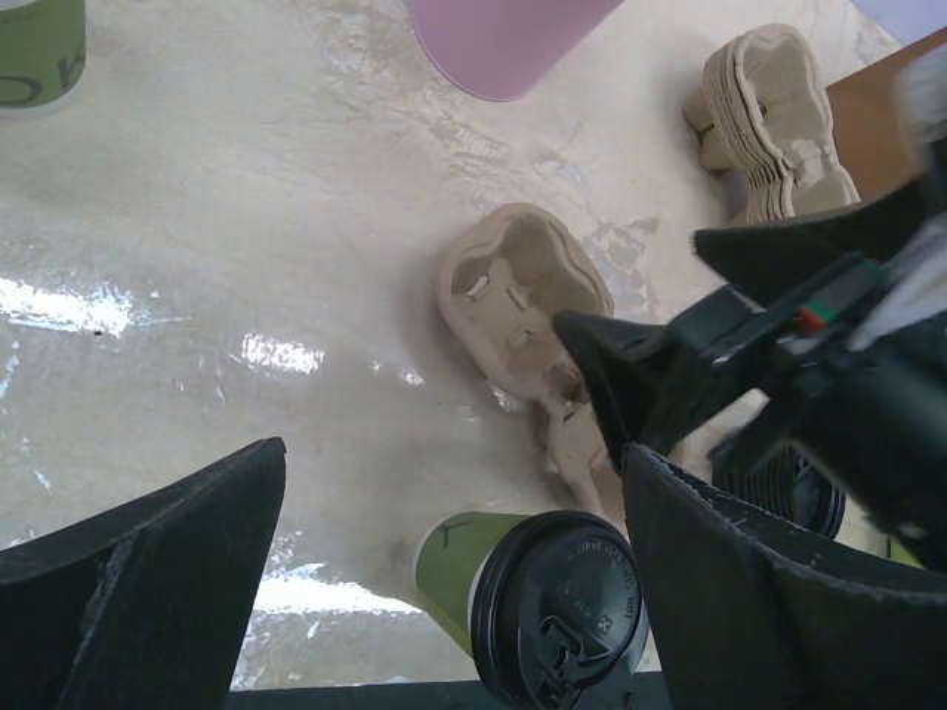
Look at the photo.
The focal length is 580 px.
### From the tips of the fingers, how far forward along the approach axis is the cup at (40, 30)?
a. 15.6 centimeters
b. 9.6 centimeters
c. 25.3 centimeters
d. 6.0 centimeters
a

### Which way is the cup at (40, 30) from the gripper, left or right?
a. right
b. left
b

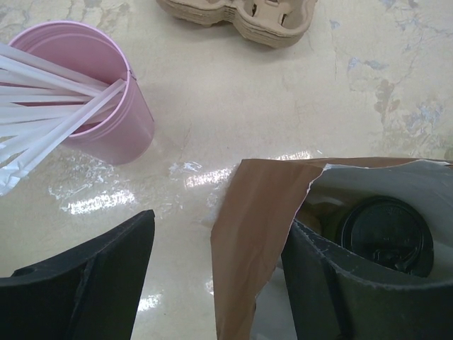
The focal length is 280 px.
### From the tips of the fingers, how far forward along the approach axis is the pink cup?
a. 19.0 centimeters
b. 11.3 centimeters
a

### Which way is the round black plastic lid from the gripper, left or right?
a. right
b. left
a

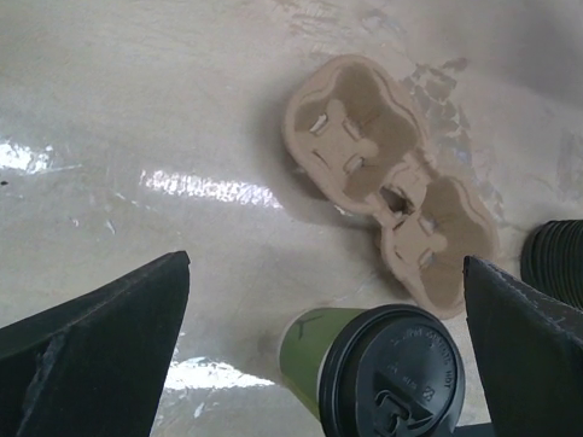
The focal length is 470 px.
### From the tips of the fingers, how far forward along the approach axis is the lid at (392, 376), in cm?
0.9 centimeters

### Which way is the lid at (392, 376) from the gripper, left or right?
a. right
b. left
a

